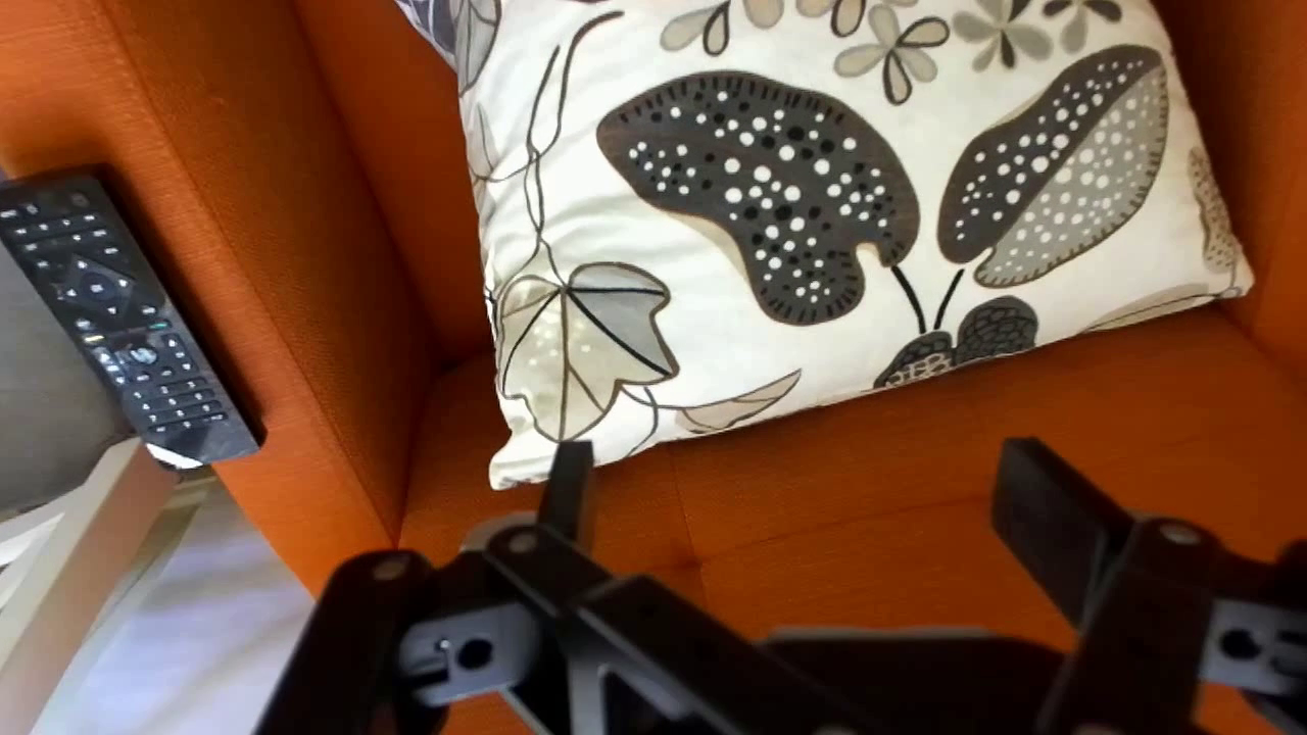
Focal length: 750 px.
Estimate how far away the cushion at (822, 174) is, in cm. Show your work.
Physical size ≈ 37.6 cm
Opposite edges: (481, 238), (1188, 106)
Size in the image = sqrt((1188 - 481)^2 + (238 - 106)^2) = 719 px
Depth = focal length * physical size / size in the image = 750 * 37.6 / 719 = 39.2 cm
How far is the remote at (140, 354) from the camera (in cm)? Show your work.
Physical size ≈ 16.0 cm
Opposite edges: (29, 177), (209, 464)
Size in the image = sqrt((209 - 29)^2 + (464 - 177)^2) = 339 px
Depth = focal length * physical size / size in the image = 750 * 16.0 / 339 = 35.4 cm
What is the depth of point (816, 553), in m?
0.42
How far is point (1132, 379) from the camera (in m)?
0.45
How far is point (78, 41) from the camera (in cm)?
32.1
